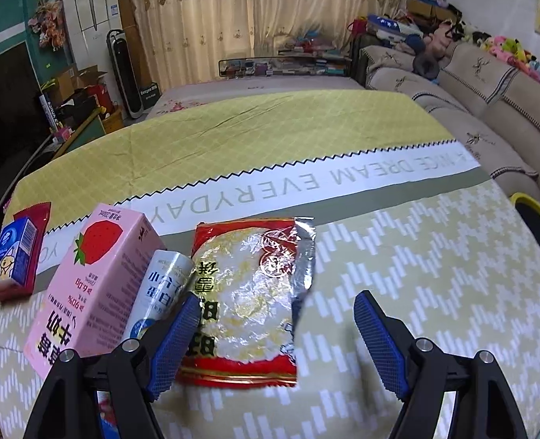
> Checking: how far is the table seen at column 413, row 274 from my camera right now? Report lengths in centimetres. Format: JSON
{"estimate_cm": 13.4}
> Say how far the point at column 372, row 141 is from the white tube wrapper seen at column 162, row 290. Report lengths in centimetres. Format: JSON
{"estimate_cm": 23.1}
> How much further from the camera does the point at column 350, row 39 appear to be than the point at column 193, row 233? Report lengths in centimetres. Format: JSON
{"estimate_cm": 170.3}
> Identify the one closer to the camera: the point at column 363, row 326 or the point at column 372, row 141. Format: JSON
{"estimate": "point at column 363, row 326"}
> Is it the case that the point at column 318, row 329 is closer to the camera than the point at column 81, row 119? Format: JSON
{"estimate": true}
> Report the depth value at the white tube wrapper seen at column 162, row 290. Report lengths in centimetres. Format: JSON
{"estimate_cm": 9.8}
